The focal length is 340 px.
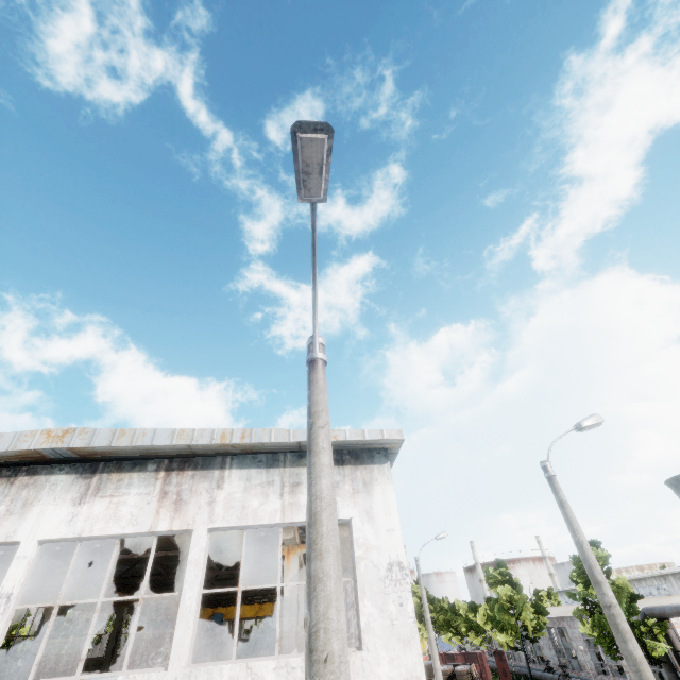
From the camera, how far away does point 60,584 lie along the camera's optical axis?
17.4 metres

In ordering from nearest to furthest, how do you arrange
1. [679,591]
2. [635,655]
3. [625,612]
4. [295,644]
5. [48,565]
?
1. [635,655]
2. [295,644]
3. [48,565]
4. [625,612]
5. [679,591]

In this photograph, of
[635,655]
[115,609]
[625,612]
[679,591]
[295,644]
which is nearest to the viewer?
[635,655]

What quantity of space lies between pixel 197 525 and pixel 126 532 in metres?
1.72

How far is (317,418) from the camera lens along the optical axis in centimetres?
397

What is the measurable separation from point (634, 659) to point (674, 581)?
57.5m

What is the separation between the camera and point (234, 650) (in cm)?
743

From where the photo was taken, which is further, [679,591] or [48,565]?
[679,591]

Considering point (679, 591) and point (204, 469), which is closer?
point (204, 469)

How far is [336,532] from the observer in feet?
10.7

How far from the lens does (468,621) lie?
1492 inches

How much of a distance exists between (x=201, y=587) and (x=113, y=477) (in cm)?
389

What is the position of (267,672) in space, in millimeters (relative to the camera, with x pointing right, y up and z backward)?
(-1526, -6962, -7129)

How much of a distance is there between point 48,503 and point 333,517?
984 cm

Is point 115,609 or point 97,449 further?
point 115,609

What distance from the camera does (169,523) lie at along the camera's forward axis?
8.80 metres

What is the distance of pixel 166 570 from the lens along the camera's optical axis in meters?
25.5

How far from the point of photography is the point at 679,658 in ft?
65.7

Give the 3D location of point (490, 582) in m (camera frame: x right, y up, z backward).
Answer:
(15.45, -24.95, -34.94)

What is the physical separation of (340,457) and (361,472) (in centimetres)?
75

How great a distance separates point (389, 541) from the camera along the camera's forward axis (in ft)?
28.9

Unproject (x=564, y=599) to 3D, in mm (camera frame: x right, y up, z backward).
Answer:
(41722, -48231, -63125)

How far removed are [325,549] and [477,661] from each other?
40.6 m
